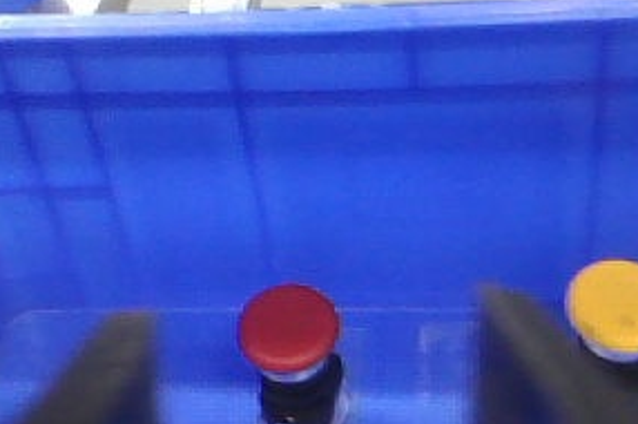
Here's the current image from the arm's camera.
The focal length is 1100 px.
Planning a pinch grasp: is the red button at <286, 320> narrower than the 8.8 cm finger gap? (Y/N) Y
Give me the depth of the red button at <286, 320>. About 41.0 cm
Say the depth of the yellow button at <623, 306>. About 39.4 cm
